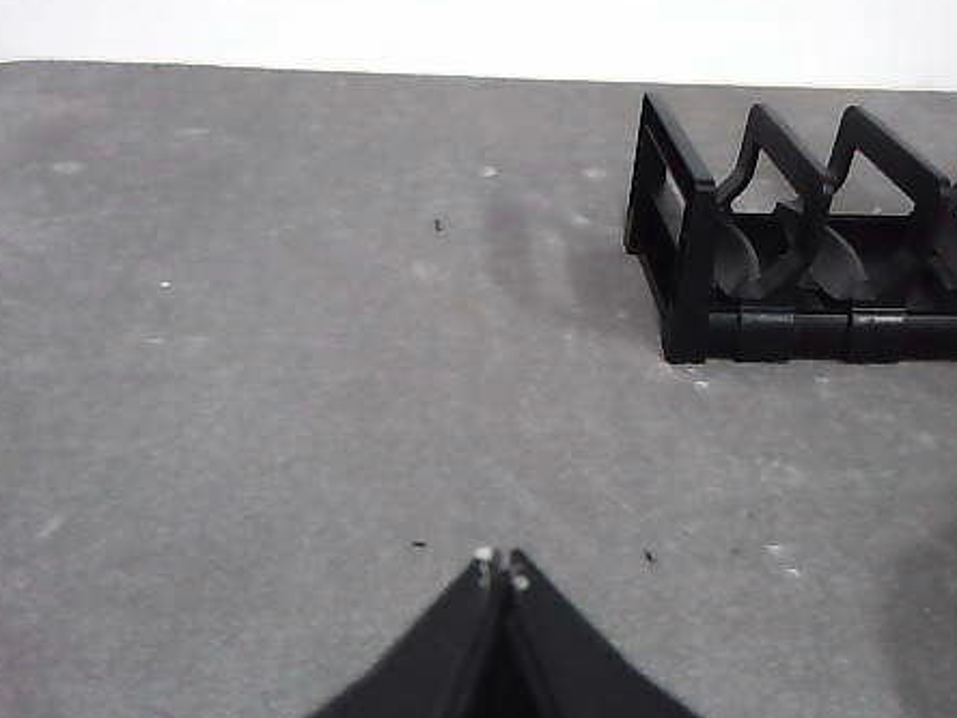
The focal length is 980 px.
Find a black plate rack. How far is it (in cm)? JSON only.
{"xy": [947, 307], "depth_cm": 42.6}
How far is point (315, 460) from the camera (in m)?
0.336
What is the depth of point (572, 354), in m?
0.406
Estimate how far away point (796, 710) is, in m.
0.259
